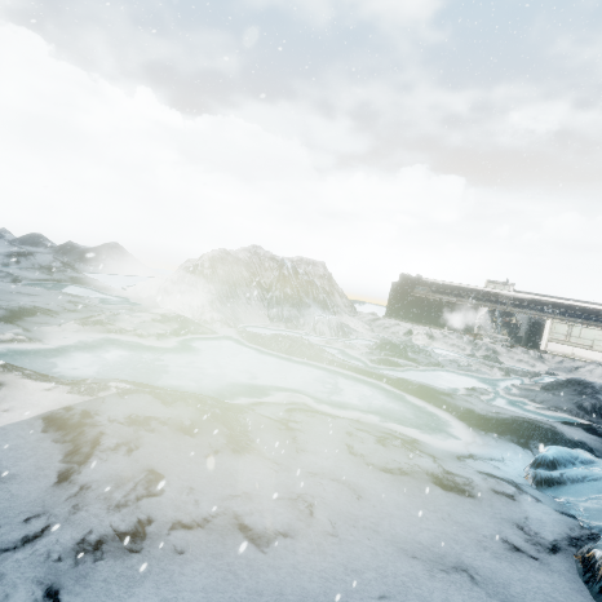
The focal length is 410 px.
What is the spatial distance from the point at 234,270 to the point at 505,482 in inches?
1028

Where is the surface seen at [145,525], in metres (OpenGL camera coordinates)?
(-2.60, -3.72, -6.66)

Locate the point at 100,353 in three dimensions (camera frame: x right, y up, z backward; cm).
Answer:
(-879, -231, -1729)

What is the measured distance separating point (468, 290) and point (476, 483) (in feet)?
115

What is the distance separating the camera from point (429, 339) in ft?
121

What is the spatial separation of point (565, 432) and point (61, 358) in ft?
63.1

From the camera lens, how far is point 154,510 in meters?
7.00

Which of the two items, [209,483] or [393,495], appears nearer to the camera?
[209,483]

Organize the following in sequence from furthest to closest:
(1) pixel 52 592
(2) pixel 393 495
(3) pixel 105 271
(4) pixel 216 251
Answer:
(3) pixel 105 271, (4) pixel 216 251, (2) pixel 393 495, (1) pixel 52 592

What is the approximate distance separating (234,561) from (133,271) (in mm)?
51393

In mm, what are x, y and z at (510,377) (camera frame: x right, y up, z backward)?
(13438, -5016, -28182)

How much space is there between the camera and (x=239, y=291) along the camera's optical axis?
33.2m

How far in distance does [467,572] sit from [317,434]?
208 inches

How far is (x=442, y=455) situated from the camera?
12.6 meters

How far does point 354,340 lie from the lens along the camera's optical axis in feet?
107

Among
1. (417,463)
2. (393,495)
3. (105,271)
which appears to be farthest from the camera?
(105,271)

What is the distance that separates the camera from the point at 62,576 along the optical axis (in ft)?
17.6

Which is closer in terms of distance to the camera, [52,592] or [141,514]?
[52,592]

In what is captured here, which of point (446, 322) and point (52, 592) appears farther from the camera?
point (446, 322)

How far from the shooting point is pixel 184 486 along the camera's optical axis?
7.94 m

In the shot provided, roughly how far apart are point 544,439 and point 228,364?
1267 cm

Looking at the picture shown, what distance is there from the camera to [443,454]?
12.8m

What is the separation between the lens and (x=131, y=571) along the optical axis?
5.81 m
